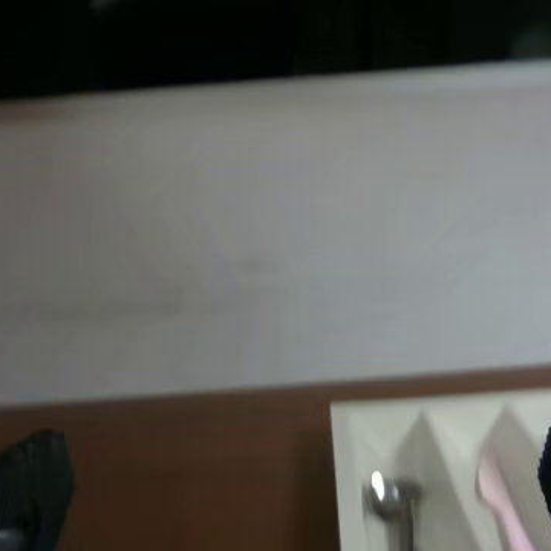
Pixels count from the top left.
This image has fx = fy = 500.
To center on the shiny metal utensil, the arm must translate right.
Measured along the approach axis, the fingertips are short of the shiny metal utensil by 236mm.
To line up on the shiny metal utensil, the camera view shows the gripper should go down.
